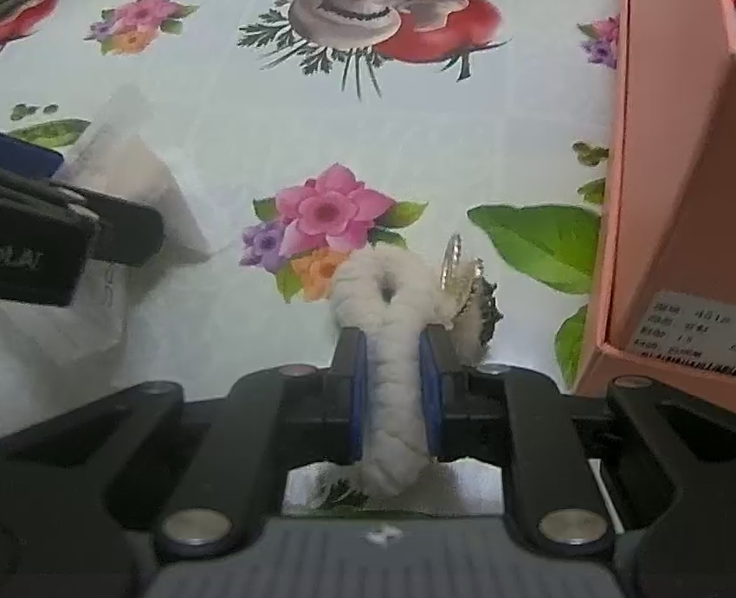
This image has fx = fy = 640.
**How far away from the viewer does the point at (525, 266) sit?**
205 mm

**How far into the scene is the point at (82, 80), counting from the camera?**
274 mm

**Is the point at (558, 495) located more distant from the camera compared to the point at (117, 313)?**
No

**Find the distance between the point at (557, 252) and the camera.**
207 mm

**Which one's nearer, the point at (122, 179) or the point at (19, 275)?**
The point at (19, 275)

**How far would I have to move to get from the point at (19, 275) to the point at (117, 313) in a straight line?**
96 mm

